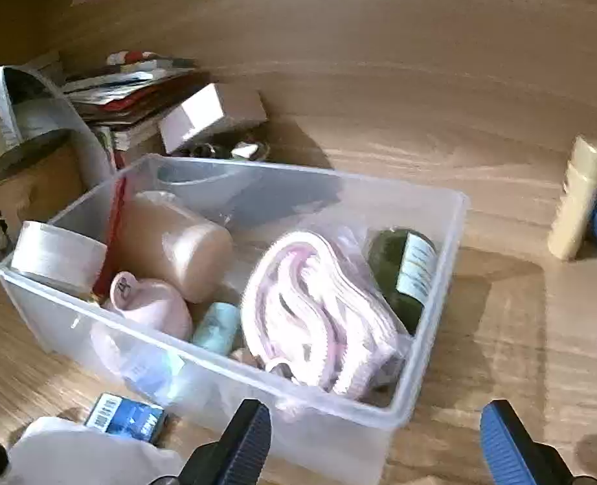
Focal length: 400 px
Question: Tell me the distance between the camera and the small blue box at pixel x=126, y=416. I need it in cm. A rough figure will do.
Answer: 19

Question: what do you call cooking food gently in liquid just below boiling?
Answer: Simmering

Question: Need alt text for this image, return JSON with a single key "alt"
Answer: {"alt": "A clear plastic bin of assorted items, including a bundled pink and white cord, between two gripper fingers"}

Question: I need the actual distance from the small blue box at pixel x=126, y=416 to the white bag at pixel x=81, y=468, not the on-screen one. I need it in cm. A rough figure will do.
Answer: 5

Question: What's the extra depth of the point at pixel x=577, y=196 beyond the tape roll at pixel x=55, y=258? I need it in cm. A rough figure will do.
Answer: 5

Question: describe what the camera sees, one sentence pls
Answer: A translucent bin holding a coiled pink and white cord, a dark green bottle and other small items, with a stack of papers behind it and gripper fingers at the bottom edge.

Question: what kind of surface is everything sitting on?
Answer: It's all on a light brown wood-grain surface.

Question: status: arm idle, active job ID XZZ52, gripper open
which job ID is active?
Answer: XZZ52

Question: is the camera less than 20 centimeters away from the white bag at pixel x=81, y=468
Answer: yes

